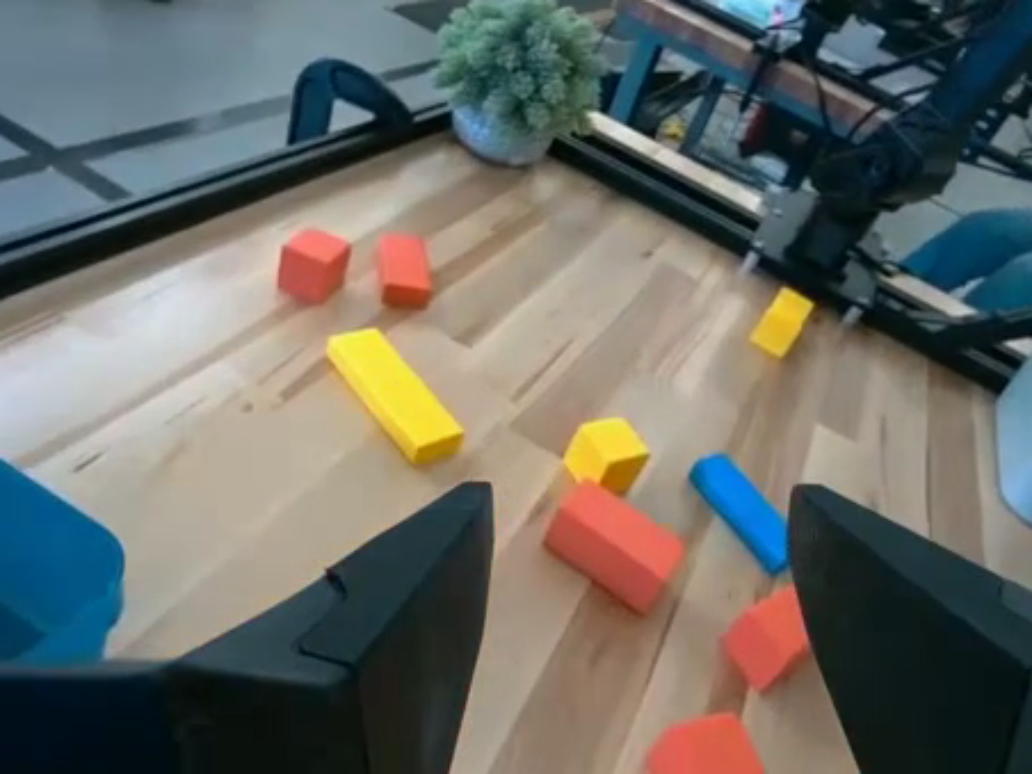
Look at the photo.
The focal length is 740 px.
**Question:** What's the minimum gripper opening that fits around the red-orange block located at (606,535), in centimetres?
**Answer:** 3.9

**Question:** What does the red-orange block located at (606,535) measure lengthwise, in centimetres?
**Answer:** 5.9

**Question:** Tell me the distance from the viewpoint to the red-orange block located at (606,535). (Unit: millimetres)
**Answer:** 348

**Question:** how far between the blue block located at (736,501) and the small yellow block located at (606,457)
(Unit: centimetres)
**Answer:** 8.8

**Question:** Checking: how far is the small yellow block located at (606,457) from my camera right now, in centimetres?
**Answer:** 39.0

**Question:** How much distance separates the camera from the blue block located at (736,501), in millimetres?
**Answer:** 425

